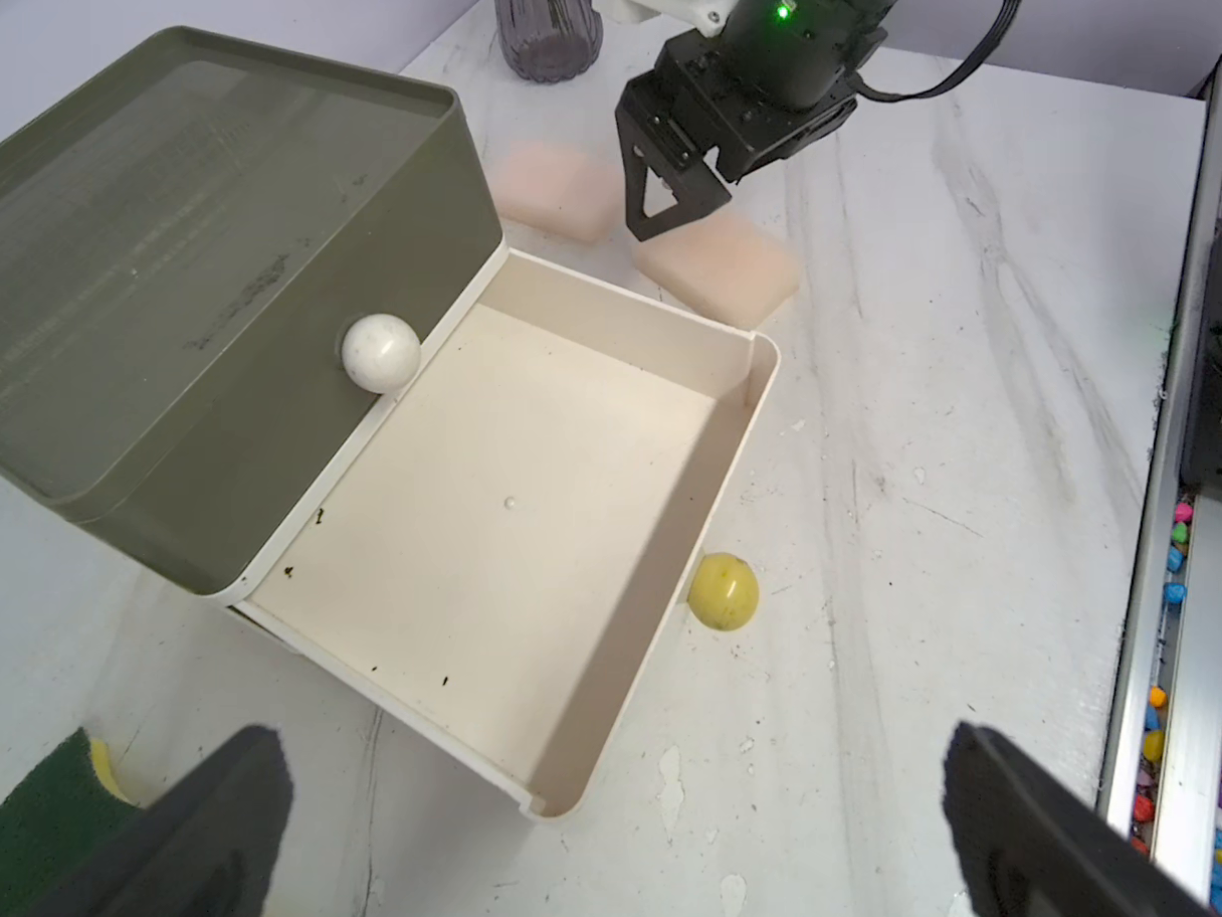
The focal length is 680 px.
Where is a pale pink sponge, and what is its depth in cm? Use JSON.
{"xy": [555, 191], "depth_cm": 54.5}
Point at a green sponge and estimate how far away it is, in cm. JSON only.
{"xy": [66, 806], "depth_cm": 33.5}
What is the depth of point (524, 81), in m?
0.684
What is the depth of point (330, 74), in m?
0.313
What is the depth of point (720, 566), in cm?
36.1
